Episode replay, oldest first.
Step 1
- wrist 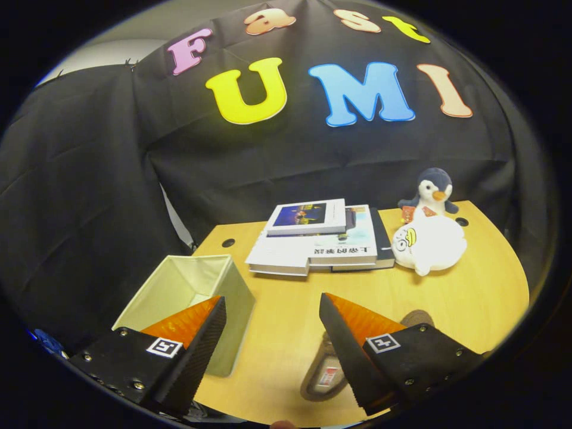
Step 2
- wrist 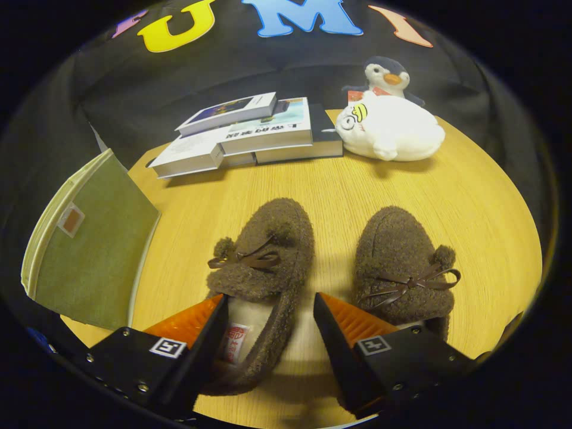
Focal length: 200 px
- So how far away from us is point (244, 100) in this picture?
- 427 mm
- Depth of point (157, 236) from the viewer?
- 289 mm
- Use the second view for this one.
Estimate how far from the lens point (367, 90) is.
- 313 mm
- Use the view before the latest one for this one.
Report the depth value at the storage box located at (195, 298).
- 459 mm
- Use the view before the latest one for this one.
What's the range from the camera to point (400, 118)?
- 536 mm
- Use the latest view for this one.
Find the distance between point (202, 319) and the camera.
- 95 mm
